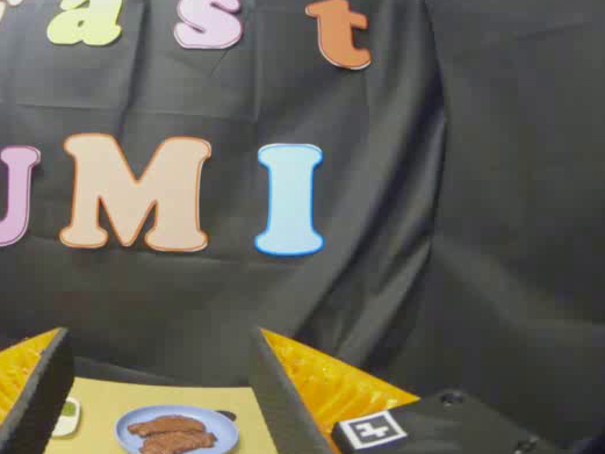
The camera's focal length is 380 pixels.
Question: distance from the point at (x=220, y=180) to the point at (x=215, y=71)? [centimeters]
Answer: 33.2cm

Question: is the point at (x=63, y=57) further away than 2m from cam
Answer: no

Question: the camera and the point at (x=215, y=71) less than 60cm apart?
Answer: no

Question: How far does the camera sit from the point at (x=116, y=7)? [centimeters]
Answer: 83.7cm

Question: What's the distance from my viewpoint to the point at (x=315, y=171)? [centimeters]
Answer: 93.1cm

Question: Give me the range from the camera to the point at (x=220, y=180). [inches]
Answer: 35.0in

